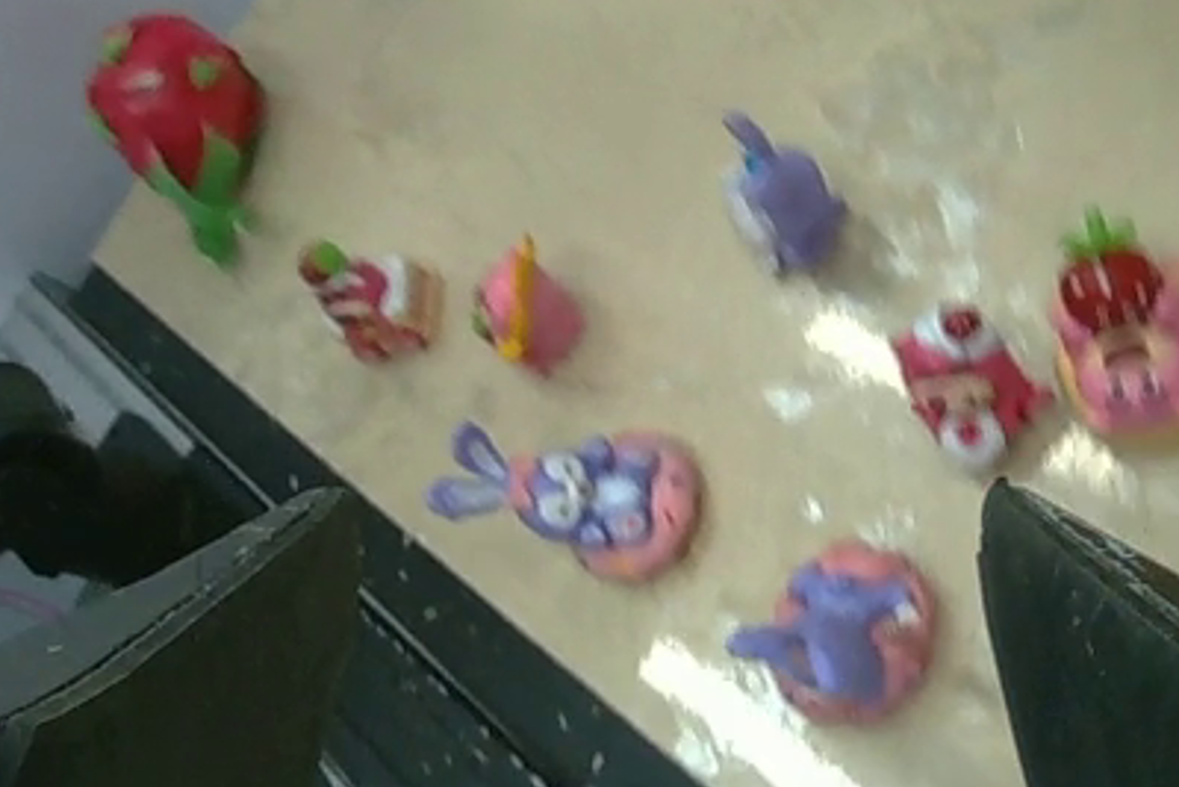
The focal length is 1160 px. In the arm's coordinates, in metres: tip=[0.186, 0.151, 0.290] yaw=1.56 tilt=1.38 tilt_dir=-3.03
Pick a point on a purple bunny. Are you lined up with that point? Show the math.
Purple bunny: pixel (785, 207)
Spot straight below the gripper: (1126, 753)
Gap right in the image ≈ -0.081 m
Gap up in the image ≈ 0.197 m
Image right, in the arm's axes = (cos(yaw), sin(yaw)) = (cos(1.56), sin(1.56)) = (0.011, 1.000)
Image up, in the arm's axes = (-sin(yaw), cos(yaw)) = (-1.000, 0.011)
Move = gap right · image right + gap up · image up = -0.081 · (0.011, 1.000) + 0.197 · (-1.000, 0.011) = (-0.198, -0.079) m
Goal = tip + move = (0.186, 0.151) + (-0.198, -0.079) = (-0.012, 0.072) m
Length of the move = √((-0.198)² + (-0.079)²) = 0.213 m
Lined up (within 0.02 m)? 0.213 ≥ 0.02, so no
